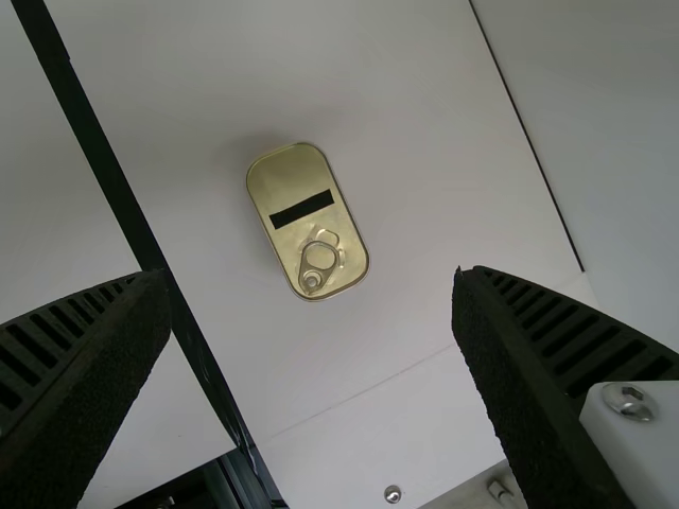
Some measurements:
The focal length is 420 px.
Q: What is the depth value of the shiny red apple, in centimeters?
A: There isn't a shiny red apple in this view.
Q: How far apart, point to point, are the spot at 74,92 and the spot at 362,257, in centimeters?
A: 23.5 cm
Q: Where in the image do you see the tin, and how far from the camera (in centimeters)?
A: 306,222, 27.2 cm
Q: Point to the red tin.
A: I don't see a red tin.
